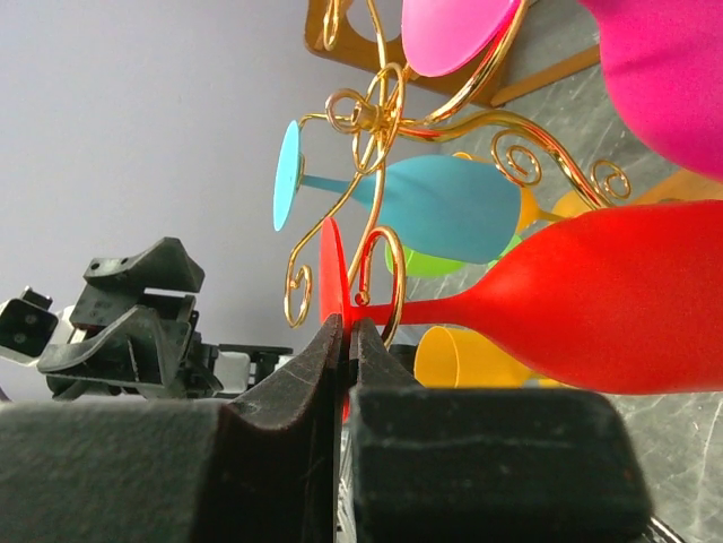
**Where along the depth axis is the red stem @ (452,306), counting from the camera?**
170 millimeters

**Measure how far the point at (471,362) and the red stem @ (452,306) are from each other.**
252 millimeters

**Which one is more in the foreground, the point at (454,144) or the point at (669,263)?**
the point at (669,263)

**Guess how far the point at (524,372) is from the lens.**
436 millimeters

**How far back from the lens is the point at (461,34)?**
114 millimeters

**How far back is the point at (471,362) relative to the point at (459,63), as seen by the camera?**
291 millimeters

**Tell me the distance from the viewpoint to the point at (643,220).**
162 millimeters

